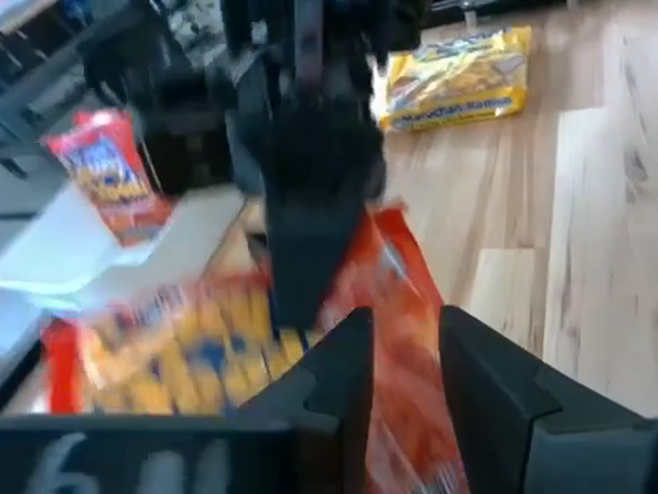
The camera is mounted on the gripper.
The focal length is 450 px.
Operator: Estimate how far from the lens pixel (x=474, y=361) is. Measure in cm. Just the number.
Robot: 7.7
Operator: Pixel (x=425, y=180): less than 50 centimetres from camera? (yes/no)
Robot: Yes.
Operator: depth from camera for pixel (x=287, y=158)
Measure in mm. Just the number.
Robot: 167
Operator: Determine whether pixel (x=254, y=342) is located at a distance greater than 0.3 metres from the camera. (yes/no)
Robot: No.
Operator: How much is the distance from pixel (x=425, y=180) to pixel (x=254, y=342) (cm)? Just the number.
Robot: 25.0
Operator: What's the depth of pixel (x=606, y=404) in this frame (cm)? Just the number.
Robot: 5.9
